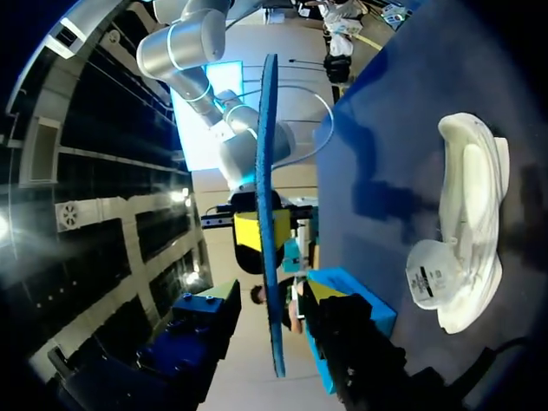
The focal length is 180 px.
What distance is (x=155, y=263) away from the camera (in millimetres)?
4543

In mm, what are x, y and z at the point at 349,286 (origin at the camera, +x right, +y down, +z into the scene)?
(231, 247, 491)

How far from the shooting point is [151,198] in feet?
15.168

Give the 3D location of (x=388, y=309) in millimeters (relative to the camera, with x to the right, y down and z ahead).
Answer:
(276, 249, 326)

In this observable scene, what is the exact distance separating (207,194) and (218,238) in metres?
0.615

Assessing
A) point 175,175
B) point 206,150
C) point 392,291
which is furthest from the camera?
point 175,175

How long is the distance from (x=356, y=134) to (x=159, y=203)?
19.437 ft

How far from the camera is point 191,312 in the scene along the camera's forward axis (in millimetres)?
70

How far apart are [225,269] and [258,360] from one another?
137.5cm

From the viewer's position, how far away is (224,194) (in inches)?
85.35

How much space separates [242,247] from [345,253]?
52.0cm

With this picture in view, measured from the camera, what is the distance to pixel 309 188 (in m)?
2.225

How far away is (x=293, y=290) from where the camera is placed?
67.77 inches

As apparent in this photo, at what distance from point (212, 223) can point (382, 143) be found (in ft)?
1.387

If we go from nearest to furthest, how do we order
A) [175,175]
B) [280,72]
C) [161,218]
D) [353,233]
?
[353,233] → [280,72] → [161,218] → [175,175]

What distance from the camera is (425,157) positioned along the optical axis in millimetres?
247

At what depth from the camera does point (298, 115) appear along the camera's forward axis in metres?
2.010

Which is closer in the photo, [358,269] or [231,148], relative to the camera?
[231,148]

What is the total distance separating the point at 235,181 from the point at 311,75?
90.28 inches

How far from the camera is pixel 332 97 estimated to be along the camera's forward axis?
1.982 meters

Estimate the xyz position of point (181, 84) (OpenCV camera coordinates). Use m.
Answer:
(-0.246, -0.328, 0.369)

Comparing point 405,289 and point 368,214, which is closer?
point 405,289
